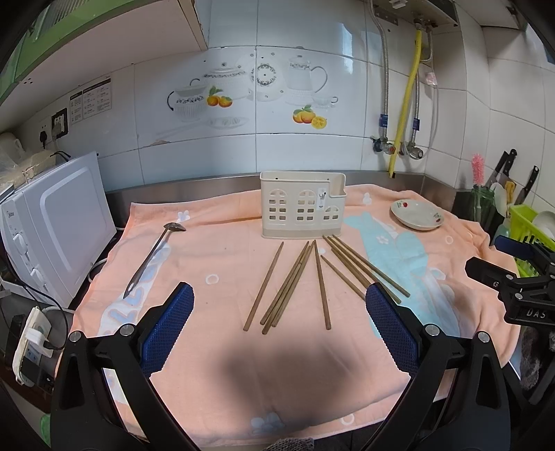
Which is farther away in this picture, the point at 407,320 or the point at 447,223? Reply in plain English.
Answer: Depth comparison of the point at 407,320 and the point at 447,223: the farther is the point at 447,223.
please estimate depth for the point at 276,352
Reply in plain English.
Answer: Measured from the camera, the point at 276,352 is 0.251 m away.
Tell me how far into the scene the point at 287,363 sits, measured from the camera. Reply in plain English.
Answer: The point at 287,363 is at a depth of 0.235 m.
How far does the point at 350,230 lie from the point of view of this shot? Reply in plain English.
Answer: In this image, the depth of the point at 350,230 is roughly 0.535 m.
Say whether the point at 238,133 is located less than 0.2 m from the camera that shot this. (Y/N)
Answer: N
